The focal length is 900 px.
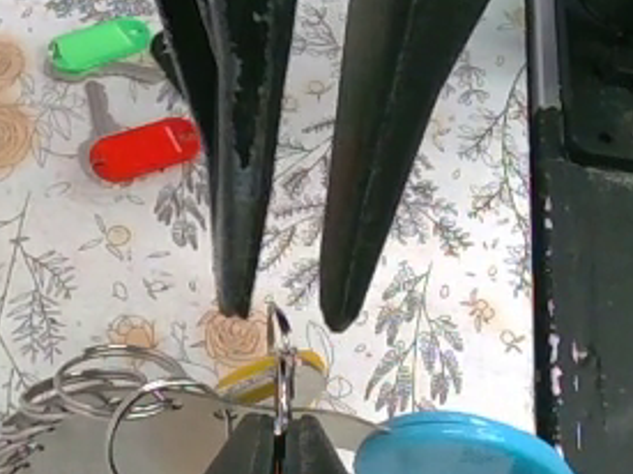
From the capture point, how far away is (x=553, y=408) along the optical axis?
0.331m

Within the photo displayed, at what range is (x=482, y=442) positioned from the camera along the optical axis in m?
0.159

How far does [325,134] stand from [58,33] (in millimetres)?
130

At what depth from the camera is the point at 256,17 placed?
0.400 feet

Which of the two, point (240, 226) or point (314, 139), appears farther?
point (314, 139)

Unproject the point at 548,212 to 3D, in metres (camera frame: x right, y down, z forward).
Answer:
(0.098, -0.010, 0.384)

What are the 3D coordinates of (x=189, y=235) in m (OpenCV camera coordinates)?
(-0.050, 0.000, 0.356)

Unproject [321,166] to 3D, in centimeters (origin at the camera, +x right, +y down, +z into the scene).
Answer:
(0.2, -2.9, 38.5)

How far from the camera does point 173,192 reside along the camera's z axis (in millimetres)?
367

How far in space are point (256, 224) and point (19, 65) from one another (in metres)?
0.297

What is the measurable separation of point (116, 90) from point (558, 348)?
8.46 inches

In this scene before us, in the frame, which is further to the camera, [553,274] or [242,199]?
[553,274]

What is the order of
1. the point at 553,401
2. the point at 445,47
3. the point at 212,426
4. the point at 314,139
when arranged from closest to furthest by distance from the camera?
the point at 445,47, the point at 212,426, the point at 553,401, the point at 314,139

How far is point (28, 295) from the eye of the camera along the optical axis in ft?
1.086

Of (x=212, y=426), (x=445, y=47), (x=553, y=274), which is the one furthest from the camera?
(x=553, y=274)

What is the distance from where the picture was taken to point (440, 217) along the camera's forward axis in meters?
0.377

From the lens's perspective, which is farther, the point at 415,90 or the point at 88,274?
the point at 88,274

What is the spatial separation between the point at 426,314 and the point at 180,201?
10.9 cm

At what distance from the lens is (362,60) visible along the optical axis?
14.2cm

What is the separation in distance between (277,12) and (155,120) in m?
0.267

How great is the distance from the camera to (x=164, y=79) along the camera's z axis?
0.402 meters

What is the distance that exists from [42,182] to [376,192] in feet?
0.844

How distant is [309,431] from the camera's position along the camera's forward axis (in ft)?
0.438
